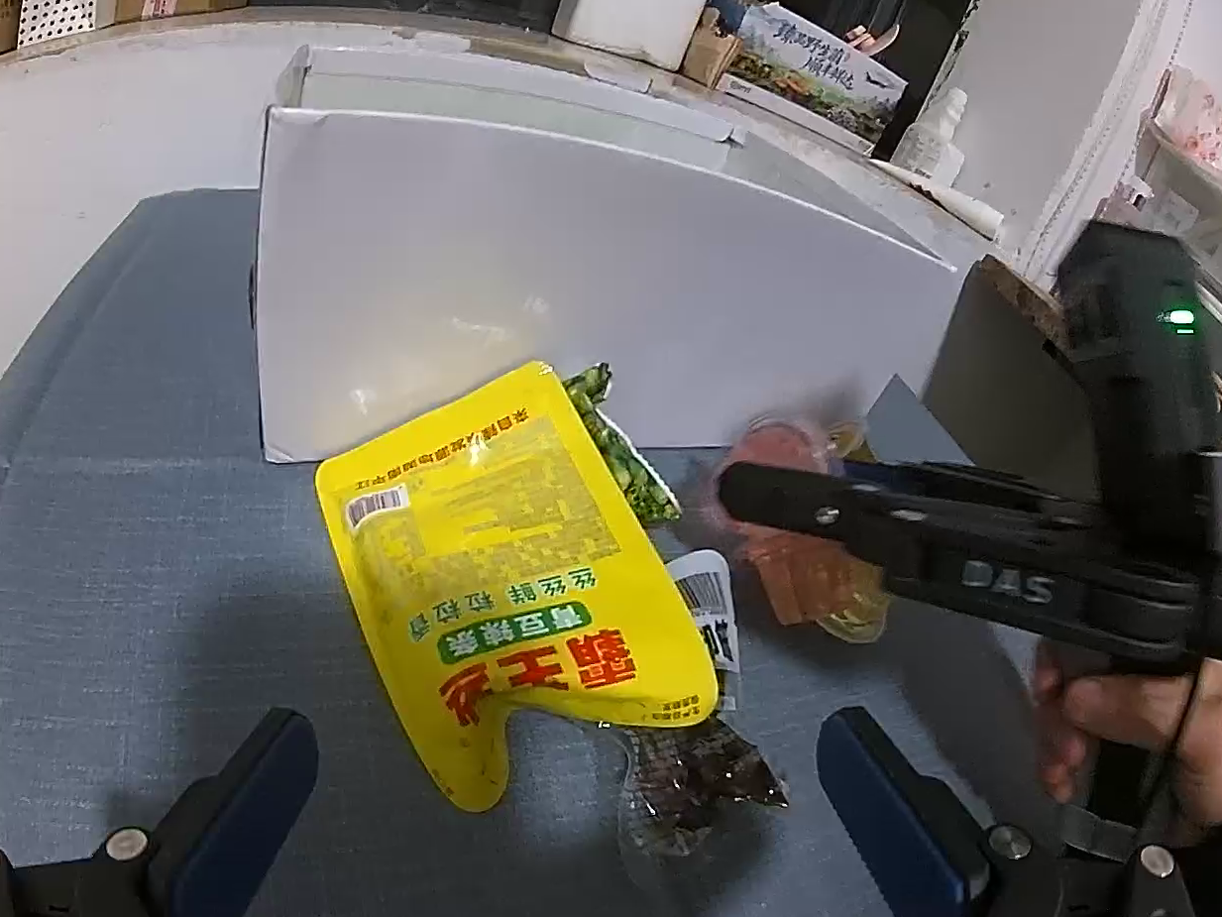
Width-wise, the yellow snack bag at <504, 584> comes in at 8.4 centimetres.
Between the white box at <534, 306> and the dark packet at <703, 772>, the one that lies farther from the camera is the white box.
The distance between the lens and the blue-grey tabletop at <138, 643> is 13.6 centimetres.
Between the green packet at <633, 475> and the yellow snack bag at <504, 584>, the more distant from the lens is the green packet.
